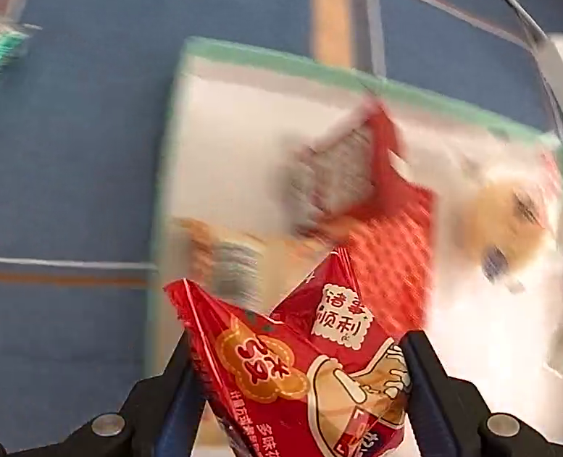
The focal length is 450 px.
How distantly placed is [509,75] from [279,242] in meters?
0.279

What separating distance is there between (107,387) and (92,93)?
14.5cm

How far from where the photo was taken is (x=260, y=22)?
25.4 cm

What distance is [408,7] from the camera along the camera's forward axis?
30.5 centimetres

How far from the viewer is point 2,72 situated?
19.5 cm

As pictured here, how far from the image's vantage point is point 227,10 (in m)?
0.249

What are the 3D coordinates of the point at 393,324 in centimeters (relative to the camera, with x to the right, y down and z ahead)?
(5.7, 4.9, 21.7)

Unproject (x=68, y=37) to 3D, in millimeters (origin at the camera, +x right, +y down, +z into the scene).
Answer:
(-120, -106, 212)

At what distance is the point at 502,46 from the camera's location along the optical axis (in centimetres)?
34.1

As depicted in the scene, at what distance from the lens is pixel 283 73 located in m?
0.231

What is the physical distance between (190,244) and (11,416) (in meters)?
0.116

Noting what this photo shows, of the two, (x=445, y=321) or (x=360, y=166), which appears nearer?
(x=360, y=166)

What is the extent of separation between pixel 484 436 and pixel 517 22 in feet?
1.433

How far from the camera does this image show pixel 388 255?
228 mm

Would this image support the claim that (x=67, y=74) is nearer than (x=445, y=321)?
Yes

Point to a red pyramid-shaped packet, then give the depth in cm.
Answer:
(303, 382), 8.9 cm

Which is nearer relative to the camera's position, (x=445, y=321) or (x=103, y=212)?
(x=103, y=212)

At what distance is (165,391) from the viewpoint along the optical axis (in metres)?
0.085
